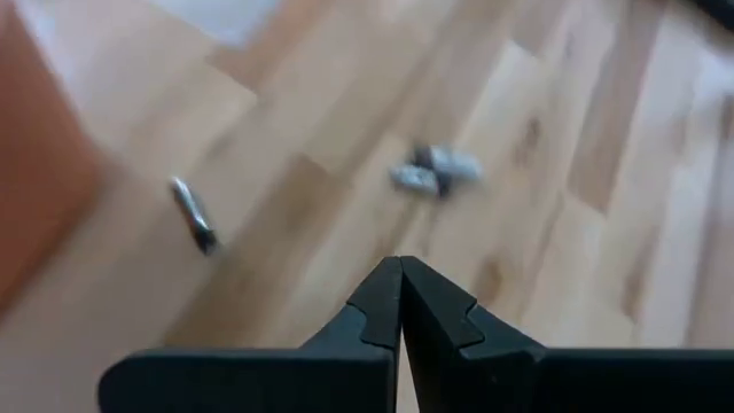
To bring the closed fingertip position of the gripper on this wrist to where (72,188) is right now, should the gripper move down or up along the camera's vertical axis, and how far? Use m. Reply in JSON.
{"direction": "up", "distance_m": 0.029}

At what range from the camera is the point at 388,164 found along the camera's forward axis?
0.25 metres

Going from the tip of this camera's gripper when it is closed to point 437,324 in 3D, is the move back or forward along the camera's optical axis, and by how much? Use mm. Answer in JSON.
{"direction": "back", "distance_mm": 41}

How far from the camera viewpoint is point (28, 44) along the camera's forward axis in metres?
0.12

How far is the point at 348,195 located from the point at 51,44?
19.8 cm

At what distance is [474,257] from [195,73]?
8.59 inches

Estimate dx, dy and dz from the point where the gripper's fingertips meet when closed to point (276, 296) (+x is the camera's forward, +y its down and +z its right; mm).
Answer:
(102, 30, -63)

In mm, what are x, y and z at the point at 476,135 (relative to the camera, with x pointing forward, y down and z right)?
(279, -56, 81)

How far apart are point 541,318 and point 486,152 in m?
0.12

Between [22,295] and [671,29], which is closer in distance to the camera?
[22,295]

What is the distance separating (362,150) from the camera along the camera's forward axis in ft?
0.83

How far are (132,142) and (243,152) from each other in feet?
0.20

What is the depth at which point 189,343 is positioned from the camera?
0.636 ft

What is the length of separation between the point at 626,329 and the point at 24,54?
0.36 metres

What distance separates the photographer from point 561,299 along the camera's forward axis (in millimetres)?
257

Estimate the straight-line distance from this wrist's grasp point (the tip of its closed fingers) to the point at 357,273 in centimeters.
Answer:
12.0

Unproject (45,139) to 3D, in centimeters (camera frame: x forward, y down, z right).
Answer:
(13.9, -2.7, -12.2)

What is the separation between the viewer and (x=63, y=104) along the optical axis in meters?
0.15

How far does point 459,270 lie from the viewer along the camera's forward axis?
24.4 cm

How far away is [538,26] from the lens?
333 millimetres

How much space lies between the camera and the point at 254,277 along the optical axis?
211 millimetres

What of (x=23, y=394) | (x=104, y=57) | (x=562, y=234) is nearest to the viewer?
(x=23, y=394)

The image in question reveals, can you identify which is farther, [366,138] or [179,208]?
[366,138]

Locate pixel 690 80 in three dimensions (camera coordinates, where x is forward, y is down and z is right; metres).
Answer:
(0.366, -0.129, 0.320)

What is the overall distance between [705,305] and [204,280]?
366mm

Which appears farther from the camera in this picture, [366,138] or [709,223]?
[709,223]

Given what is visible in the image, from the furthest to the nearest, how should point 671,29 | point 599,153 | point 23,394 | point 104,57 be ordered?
point 671,29, point 599,153, point 104,57, point 23,394
